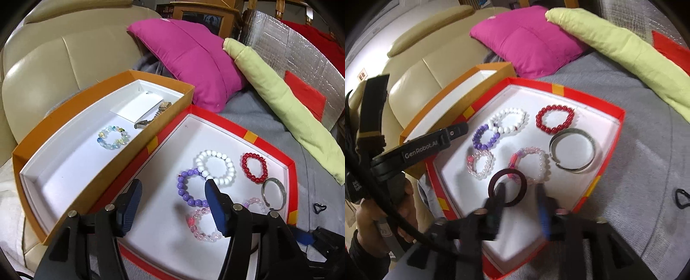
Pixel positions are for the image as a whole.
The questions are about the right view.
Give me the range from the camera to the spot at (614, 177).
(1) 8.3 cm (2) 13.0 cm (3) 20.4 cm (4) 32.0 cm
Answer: 2
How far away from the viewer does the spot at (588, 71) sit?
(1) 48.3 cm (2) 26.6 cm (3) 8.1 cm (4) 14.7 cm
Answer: 2
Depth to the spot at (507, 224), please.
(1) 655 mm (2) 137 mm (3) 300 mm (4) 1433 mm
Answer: 2
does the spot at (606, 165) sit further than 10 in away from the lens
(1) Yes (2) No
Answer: 2
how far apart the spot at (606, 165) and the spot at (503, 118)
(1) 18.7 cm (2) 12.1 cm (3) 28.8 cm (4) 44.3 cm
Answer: 1
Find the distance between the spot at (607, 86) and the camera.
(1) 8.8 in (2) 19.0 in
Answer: 1
